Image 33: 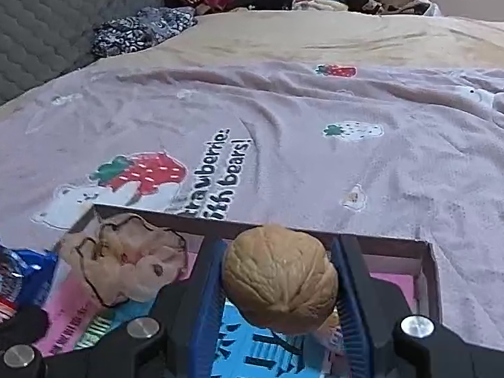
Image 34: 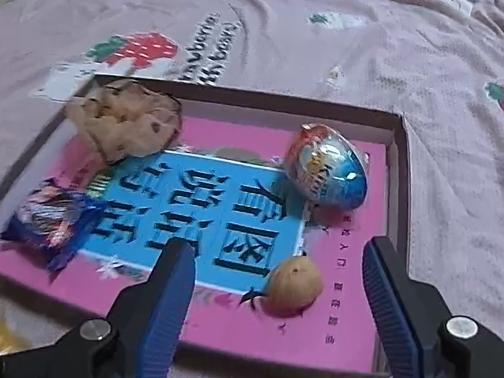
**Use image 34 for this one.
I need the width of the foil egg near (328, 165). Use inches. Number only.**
2.6

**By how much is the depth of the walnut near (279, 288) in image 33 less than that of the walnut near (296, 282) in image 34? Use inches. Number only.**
5.4

